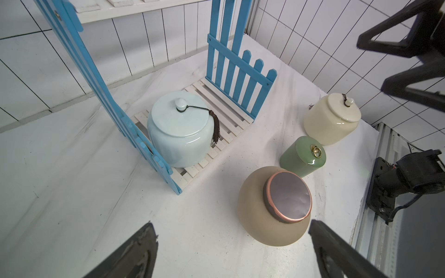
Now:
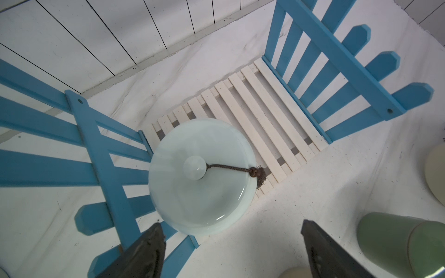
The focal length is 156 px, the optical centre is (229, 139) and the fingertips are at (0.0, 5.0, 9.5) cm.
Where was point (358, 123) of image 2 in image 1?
[261, 99]
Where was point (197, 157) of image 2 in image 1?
[182, 100]
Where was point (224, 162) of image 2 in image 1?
[195, 105]
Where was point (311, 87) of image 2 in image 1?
[236, 87]
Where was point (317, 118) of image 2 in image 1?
[244, 106]
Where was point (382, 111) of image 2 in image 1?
[266, 85]
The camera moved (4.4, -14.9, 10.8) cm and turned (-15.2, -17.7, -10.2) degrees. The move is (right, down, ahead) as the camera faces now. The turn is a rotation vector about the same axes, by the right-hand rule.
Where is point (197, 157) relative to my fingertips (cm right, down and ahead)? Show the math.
In image 1: (182, 100)
Lens distortion: small
With the camera's turn undone = (182, 100) rotated by (15.2, 17.7, 10.2) degrees = (241, 50)
Parallax in y = 50 - 157 = -107 px
Pixels from centre = 50 - 139 = -89 px
Depth = (focal length * move down - pixels from centre * move ahead) / parallax = (156 * (-14.9) - (-89) * 10.8) / (-107) = (-2324.4 - (-961.2)) / (-107) = -1363.2 / (-107) = 12.7 cm
Right of the camera = (x - centre x) * depth / focal length = (197 - 229) * 12.7 / 156 = -2.6 cm
Down from the camera = (y - centre y) * depth / focal length = (157 - 139) * 12.7 / 156 = 1.5 cm
Offset = (right, down, depth) - fingertips = (-2.6, 1.5, 12.7) - (0.0, 5.0, 9.5) = (-2.6, -3.5, 3.2) cm
Would closing now pinch that exact spot? no
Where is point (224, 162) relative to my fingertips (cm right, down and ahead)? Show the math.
In image 1: (195, 105)
Lens distortion: small
With the camera's turn undone = (195, 105) rotated by (15.2, 17.7, 10.2) degrees = (254, 57)
Parallax in y = 57 - 162 = -105 px
Pixels from centre = 57 - 139 = -82 px
Depth = (focal length * move down - pixels from centre * move ahead) / parallax = (156 * (-14.9) - (-82) * 10.8) / (-105) = (-2324.4 - (-885.6)) / (-105) = -1438.8 / (-105) = 13.7 cm
Right of the camera = (x - centre x) * depth / focal length = (224 - 229) * 13.7 / 156 = -0.4 cm
Down from the camera = (y - centre y) * depth / focal length = (162 - 139) * 13.7 / 156 = 2.0 cm
Offset = (right, down, depth) - fingertips = (-0.4, 2.0, 13.7) - (0.0, 5.0, 9.5) = (-0.4, -3.0, 4.2) cm
Would closing now pinch that exact spot? no
